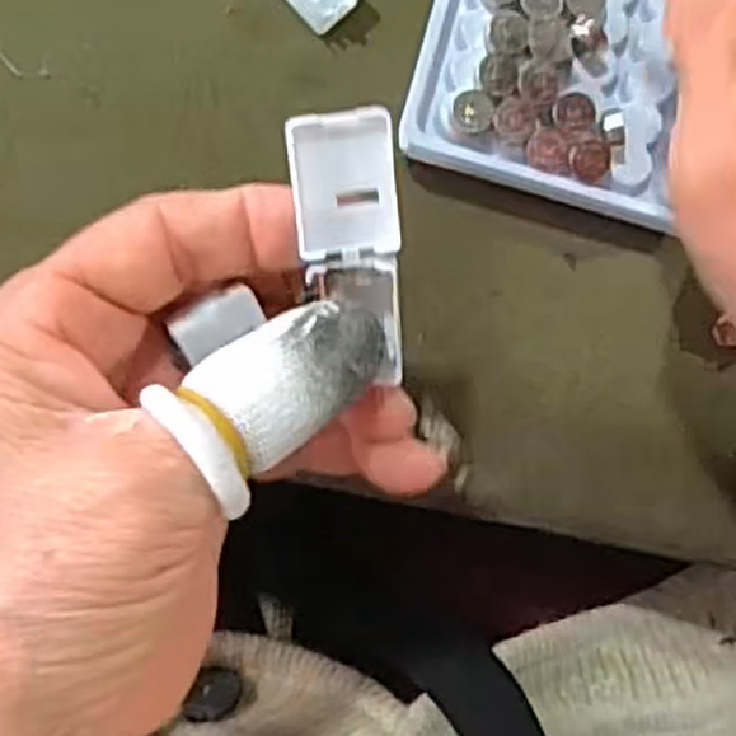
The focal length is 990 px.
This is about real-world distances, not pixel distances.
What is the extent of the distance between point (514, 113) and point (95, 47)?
0.115 metres

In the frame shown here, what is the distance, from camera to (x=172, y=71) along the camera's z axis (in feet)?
0.894

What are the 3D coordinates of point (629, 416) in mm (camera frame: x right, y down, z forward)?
(74, 14, 297)

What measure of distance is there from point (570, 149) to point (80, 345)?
14.8 cm

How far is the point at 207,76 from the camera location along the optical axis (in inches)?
10.83

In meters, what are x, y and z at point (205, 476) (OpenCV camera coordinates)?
(-0.029, 0.019, 0.170)

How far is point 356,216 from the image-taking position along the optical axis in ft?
0.634

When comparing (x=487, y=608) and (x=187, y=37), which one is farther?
(x=487, y=608)

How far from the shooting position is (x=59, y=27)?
0.266 metres

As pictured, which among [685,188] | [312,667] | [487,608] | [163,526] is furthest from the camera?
[487,608]

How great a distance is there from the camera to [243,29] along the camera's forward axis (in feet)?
0.910

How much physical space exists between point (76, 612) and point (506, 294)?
16.3 centimetres

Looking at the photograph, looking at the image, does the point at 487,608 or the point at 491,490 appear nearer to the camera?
the point at 491,490

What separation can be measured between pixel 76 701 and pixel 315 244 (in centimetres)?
9.8

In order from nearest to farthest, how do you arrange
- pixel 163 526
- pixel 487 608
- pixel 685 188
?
pixel 163 526, pixel 685 188, pixel 487 608

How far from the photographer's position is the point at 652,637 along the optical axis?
0.361 metres

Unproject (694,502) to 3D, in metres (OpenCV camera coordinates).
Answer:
(0.092, 0.039, 0.299)

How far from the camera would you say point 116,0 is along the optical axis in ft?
0.885

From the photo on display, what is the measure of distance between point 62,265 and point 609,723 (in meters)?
0.257

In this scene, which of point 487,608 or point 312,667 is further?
point 487,608

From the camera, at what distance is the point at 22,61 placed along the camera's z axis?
0.264m

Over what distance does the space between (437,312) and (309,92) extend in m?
0.072

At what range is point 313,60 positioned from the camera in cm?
28.1
